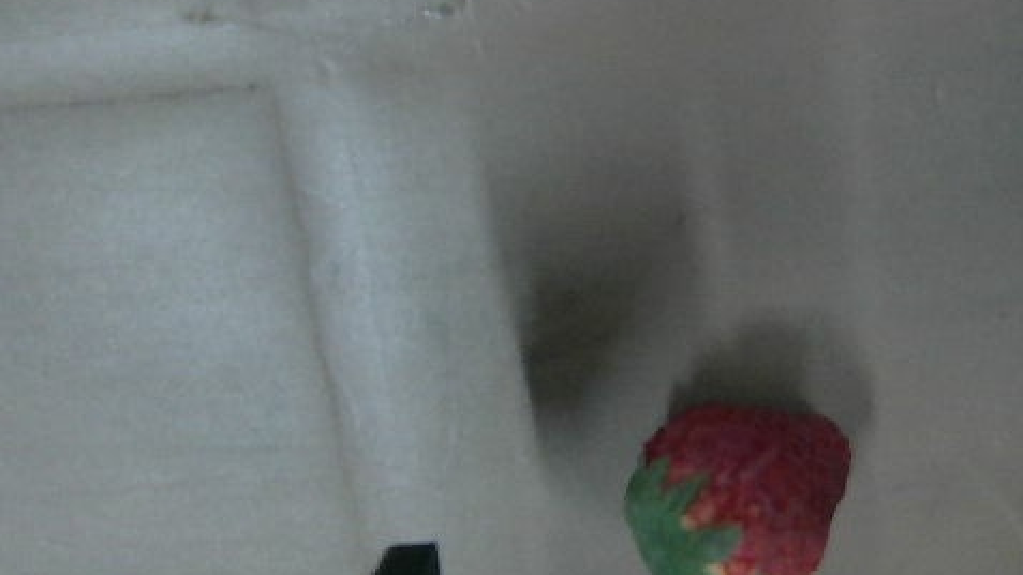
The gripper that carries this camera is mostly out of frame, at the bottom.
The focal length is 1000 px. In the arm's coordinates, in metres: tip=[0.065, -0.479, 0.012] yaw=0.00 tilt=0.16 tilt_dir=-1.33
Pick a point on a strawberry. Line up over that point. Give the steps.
Strawberry: pixel (734, 488)
Going straight down, the gripper lands at: (730, 569)
Error right in the image ~ 0.000 m
Error up in the image ~ 0.020 m
Image right, in the arm's axes = (cos(yaw), sin(yaw)) = (cos(0.00), sin(0.00)) = (1.000, 0.000)
Image up, in the arm's axes = (-sin(yaw), cos(yaw)) = (0.000, 1.000)
Move = error right * image right + error up * image up = 0.000 * (1.000, 0.000) + 0.020 * (0.000, 1.000) = (0.000, 0.020) m
Target = tip + move = (0.065, -0.479) + (0.000, 0.020) = (0.065, -0.459) m
Length of the move = sqrt(0.000**2 + 0.020**2) = 0.02000 m
Already lined up (within 0.02 m)? 0.02000 >= 0.02, so no
